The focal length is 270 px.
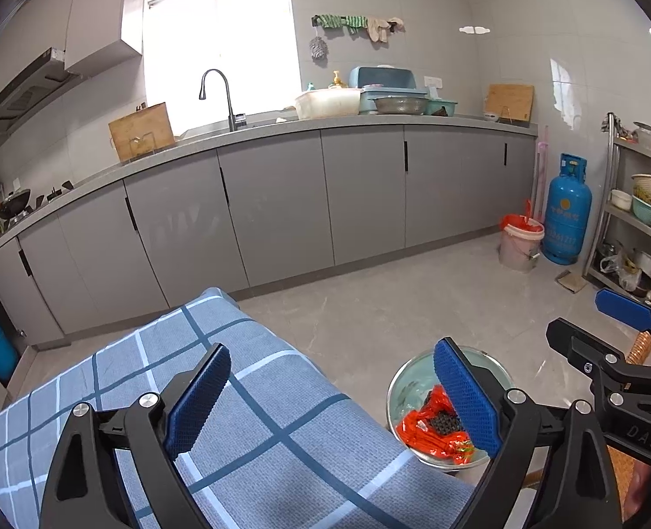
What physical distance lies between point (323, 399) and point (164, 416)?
0.246 meters

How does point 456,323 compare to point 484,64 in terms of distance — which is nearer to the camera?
point 456,323

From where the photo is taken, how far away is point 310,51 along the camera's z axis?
50.39 inches

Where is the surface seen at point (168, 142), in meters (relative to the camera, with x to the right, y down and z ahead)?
(-0.848, -0.662, 1.178)

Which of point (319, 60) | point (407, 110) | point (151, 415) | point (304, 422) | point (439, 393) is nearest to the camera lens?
point (151, 415)

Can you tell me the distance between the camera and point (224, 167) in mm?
974

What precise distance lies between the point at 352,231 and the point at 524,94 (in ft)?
5.625

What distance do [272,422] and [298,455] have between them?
0.166 feet

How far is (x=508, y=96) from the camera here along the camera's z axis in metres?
1.416

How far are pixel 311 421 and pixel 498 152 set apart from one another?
1758 millimetres

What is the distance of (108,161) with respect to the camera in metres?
1.170

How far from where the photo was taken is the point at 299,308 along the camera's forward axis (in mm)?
1216

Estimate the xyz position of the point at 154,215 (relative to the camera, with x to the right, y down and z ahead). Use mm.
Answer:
(-711, -205, 961)

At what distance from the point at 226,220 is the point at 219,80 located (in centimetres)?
92.9

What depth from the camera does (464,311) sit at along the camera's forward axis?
3.496 ft

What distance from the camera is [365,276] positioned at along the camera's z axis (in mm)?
1379

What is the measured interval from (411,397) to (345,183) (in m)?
0.935

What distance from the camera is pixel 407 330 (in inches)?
40.44

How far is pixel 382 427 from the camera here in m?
0.244

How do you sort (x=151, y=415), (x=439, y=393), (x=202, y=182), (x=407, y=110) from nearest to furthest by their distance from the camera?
1. (x=151, y=415)
2. (x=439, y=393)
3. (x=202, y=182)
4. (x=407, y=110)

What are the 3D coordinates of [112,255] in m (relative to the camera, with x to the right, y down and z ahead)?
(-0.966, -0.046, 0.952)

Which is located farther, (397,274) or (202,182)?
(397,274)
